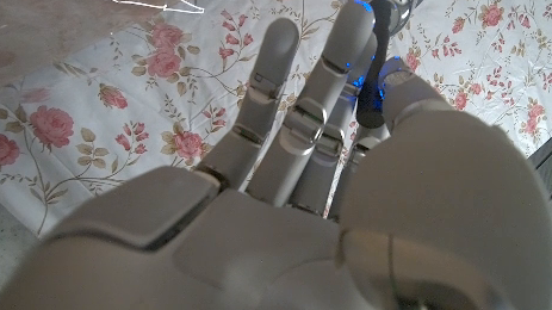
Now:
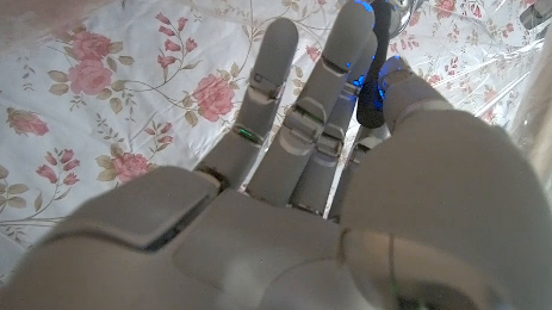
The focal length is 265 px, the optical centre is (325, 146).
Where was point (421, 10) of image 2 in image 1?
[466, 17]
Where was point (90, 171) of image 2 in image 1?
[155, 143]
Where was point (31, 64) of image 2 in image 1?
[120, 48]
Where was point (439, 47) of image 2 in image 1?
[482, 55]
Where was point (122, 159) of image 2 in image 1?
[181, 136]
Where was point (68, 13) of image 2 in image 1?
[155, 6]
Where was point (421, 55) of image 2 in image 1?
[463, 62]
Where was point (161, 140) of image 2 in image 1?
[215, 122]
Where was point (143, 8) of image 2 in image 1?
[211, 5]
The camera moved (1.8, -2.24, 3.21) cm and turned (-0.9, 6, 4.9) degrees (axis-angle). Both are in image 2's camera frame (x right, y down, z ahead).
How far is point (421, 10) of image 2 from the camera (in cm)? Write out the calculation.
Same point in image 1: (466, 17)
Lens distortion: small, but non-square pixels can throw off triangulation
Depth ≈ 76.3 cm
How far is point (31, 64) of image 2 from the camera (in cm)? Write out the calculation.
Same point in image 1: (120, 48)
Lens distortion: small, but non-square pixels can throw off triangulation
Depth ≈ 41.8 cm
